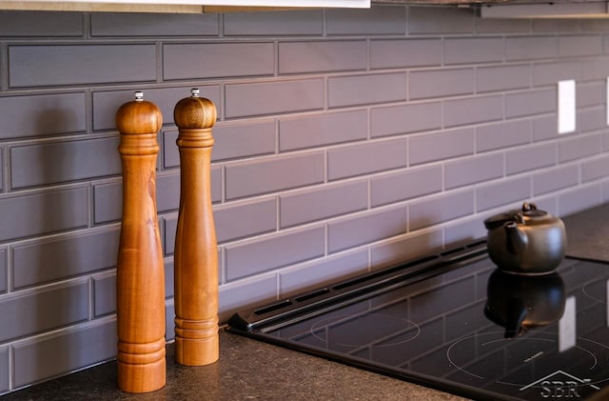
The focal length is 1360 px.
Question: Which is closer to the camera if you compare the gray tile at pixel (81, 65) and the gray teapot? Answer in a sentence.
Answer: Comparing the gray tile at pixel (81, 65) with the gray teapot, the nearer to the camera is the gray tile.

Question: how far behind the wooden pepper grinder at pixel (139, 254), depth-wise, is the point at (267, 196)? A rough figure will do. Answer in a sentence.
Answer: The distance from the camera to the point at (267, 196) minus the distance to the wooden pepper grinder at pixel (139, 254) comes out to 0.4 meters.

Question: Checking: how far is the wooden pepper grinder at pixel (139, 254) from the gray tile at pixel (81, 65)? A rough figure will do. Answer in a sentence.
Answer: The distance from the wooden pepper grinder at pixel (139, 254) to the gray tile at pixel (81, 65) is 0.3 meters.

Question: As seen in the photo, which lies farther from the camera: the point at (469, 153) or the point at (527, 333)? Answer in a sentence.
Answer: Depth comparison of the point at (469, 153) and the point at (527, 333): the farther is the point at (469, 153).

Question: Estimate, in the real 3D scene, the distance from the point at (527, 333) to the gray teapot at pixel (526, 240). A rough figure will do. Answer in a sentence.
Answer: The gray teapot at pixel (526, 240) lies at a distance from the point at (527, 333) of about 0.3 meters.

